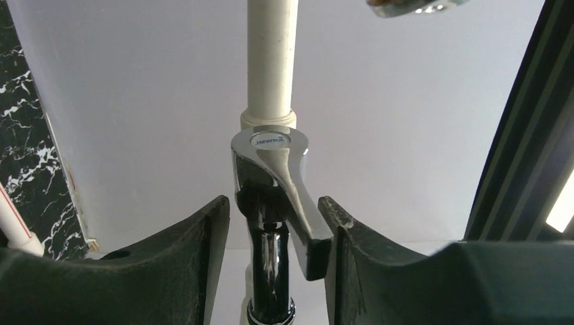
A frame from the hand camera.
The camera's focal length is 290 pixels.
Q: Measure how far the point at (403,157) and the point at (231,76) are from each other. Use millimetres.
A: The distance is about 432 mm.
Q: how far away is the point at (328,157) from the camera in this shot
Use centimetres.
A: Around 67.5 cm.
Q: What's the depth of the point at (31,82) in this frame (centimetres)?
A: The camera is 49.8 cm from the point at (31,82).
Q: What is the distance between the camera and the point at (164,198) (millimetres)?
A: 677 mm.
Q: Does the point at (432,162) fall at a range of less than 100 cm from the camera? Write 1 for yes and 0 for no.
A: 1
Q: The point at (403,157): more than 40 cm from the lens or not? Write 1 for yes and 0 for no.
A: 1
